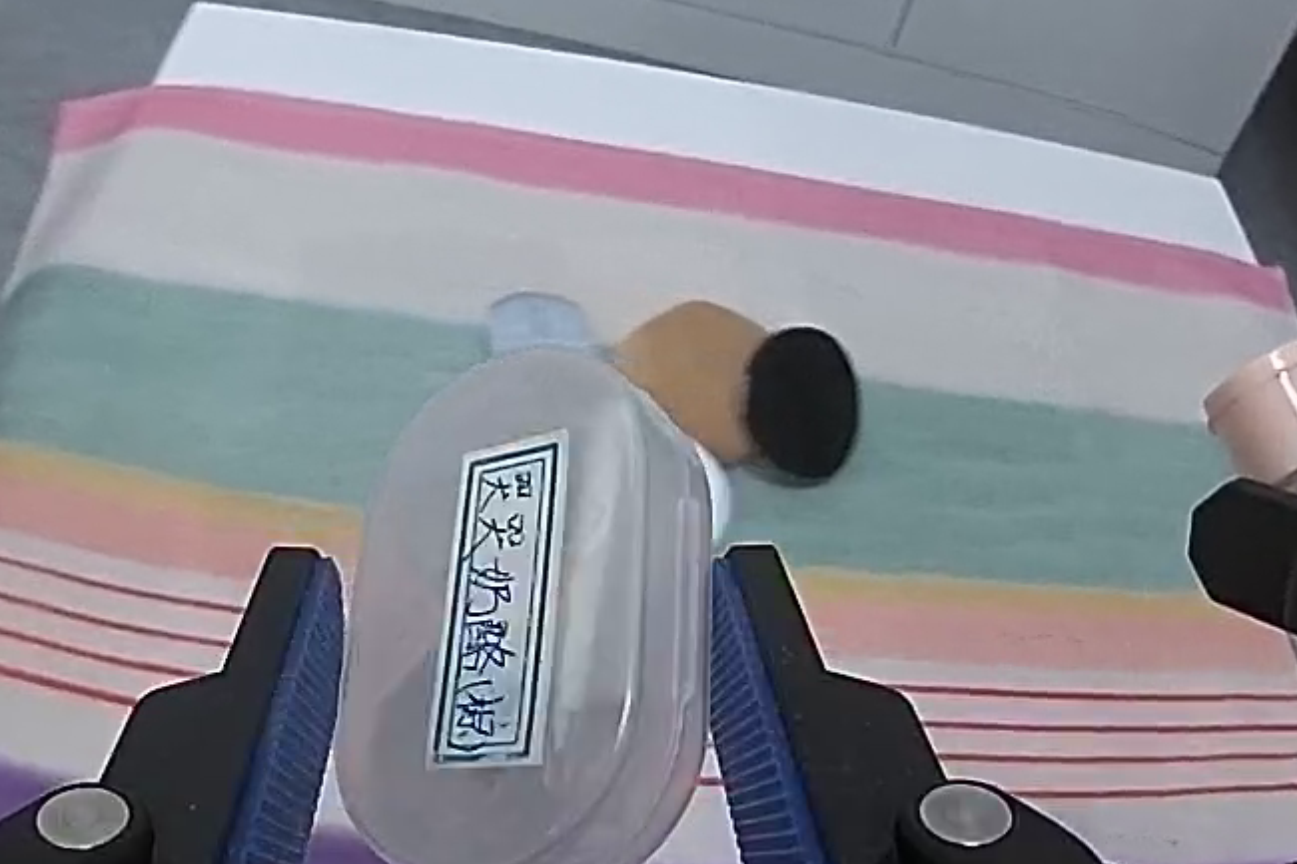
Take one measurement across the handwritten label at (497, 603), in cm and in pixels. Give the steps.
Actual size ≈ 3.3 cm
Edge pixels: (483, 765), (511, 443)
Apparent size = √((511 − 483)² + (765 − 443)²) = 323 px
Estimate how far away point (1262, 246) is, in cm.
129.9
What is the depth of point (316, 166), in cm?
49.7
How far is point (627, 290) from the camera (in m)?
0.471
